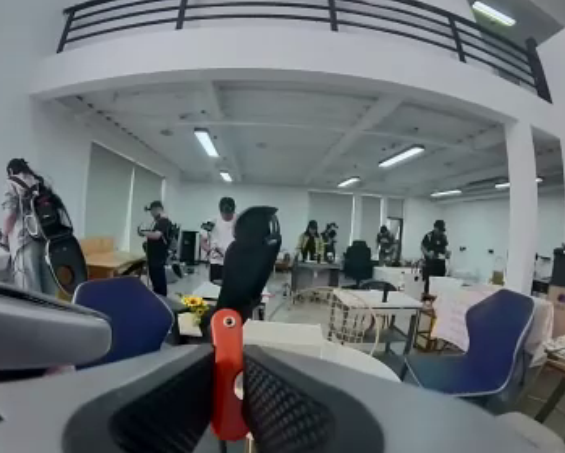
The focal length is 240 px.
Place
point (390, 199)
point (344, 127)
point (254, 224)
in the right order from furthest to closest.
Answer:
point (390, 199) → point (344, 127) → point (254, 224)

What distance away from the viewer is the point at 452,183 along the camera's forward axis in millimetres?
5069

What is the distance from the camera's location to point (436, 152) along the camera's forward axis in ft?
13.438

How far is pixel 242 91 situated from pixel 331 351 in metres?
2.761

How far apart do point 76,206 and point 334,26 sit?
150.97 inches

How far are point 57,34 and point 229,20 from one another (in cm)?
208.2

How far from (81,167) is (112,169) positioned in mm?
912

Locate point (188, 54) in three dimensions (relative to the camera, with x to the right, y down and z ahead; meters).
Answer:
(-0.747, -1.495, 1.734)

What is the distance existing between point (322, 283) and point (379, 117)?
276.8 cm

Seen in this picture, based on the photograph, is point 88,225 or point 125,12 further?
point 88,225

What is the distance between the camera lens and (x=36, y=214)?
87.3 cm

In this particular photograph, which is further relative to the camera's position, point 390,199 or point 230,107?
point 390,199

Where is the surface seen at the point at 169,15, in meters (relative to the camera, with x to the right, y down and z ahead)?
(-1.065, -2.214, 1.875)

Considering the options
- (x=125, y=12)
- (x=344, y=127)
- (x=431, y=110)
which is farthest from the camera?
(x=344, y=127)

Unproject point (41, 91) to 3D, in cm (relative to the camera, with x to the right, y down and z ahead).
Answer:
(-239.6, -144.3, 156.4)

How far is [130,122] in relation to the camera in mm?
3240

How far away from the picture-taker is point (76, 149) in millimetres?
2505

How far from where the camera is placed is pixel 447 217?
17.490 ft

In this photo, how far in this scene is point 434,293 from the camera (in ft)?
8.622

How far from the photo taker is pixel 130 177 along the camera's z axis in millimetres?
4248

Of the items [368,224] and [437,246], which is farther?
[368,224]

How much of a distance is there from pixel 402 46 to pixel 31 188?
3.056 m

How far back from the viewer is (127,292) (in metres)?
0.811
